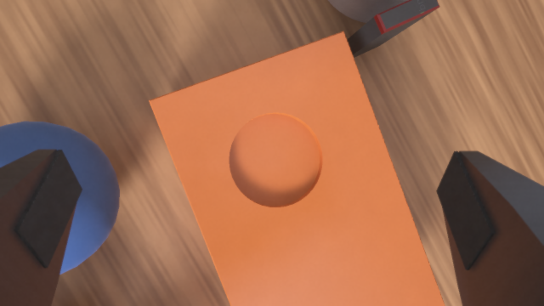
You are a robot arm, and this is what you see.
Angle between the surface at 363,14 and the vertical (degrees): 3 deg
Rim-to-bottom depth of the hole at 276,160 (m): 0.005 m
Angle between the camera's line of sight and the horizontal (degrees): 81 deg
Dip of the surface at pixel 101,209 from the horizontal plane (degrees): 64 deg
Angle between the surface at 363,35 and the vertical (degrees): 0 deg
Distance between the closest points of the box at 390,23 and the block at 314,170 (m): 0.012 m
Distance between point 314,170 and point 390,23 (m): 0.069 m
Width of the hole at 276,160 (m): 0.040 m
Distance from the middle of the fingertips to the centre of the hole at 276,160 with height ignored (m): 0.015 m
